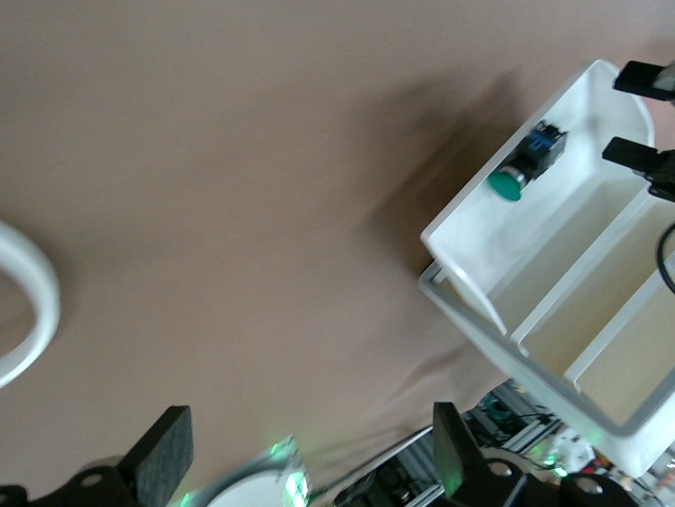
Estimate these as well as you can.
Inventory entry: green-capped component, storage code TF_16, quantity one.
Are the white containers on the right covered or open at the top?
Open at the top
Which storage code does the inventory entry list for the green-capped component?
TF_16
Depth of the point at <235, 364> from the viewer? (Unit: inches)
roughly 18.3 in
How far apart, point to point, are the point at <160, 259> and the point at <235, 364>? (Unit: inches)
roughly 6.6 in
What is the direct line distance between the green-capped button seen at <525, 167> and the point at <619, 406>? (Unit: inches)
roughly 9.3 in
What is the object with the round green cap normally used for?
Operating a machine or circuit by pressing
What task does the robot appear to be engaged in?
Handling a part in a bin
